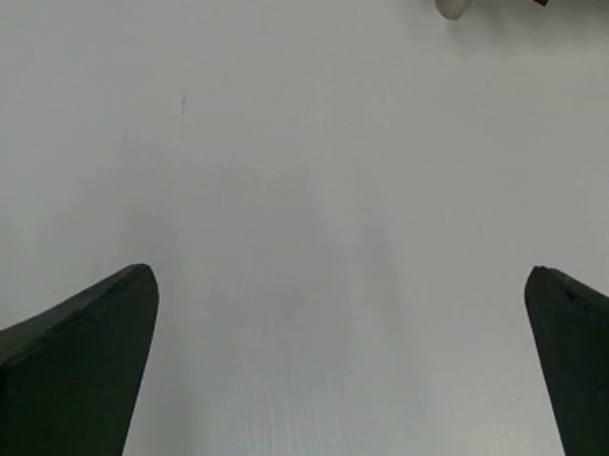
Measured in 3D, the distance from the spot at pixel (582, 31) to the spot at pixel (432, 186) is 22.8 centimetres.
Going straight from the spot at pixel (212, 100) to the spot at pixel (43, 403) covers 34.5 centimetres.
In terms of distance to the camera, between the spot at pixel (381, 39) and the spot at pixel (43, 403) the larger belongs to the spot at pixel (381, 39).
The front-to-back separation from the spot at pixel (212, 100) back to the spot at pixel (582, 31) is 10.9 centimetres.
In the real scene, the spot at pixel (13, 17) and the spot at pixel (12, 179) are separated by 11.2 centimetres, point to point.
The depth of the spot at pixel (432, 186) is 44.4 centimetres.
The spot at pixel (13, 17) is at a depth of 41.0 centimetres.
